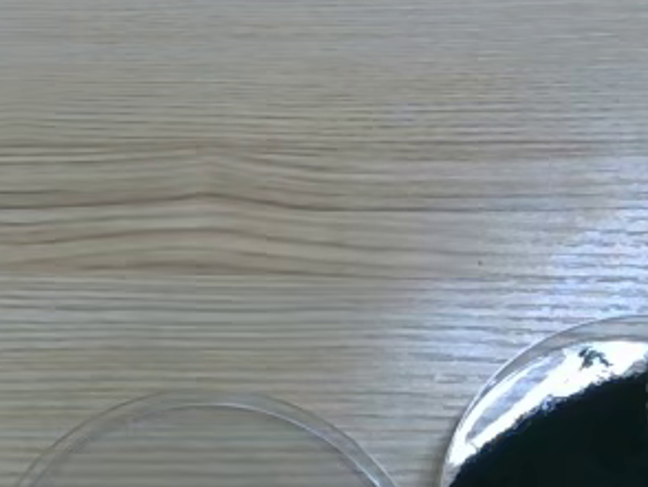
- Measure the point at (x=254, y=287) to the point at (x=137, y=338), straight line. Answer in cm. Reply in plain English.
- In the real scene, the point at (x=254, y=287) and the point at (x=137, y=338) are separated by 3.0 centimeters, point to point.
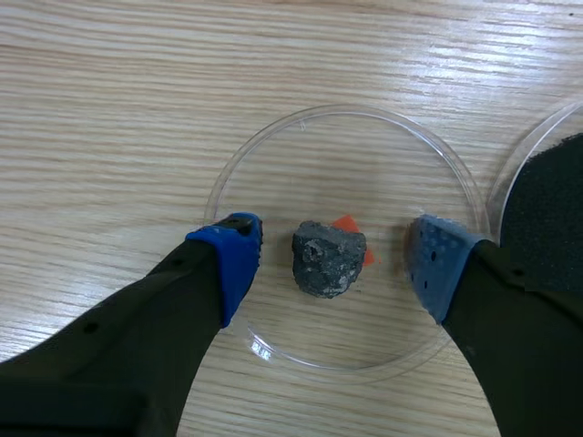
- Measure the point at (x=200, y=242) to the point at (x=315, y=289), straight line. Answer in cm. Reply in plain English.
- In the real scene, the point at (x=200, y=242) and the point at (x=315, y=289) are separated by 3.9 centimeters, point to point.
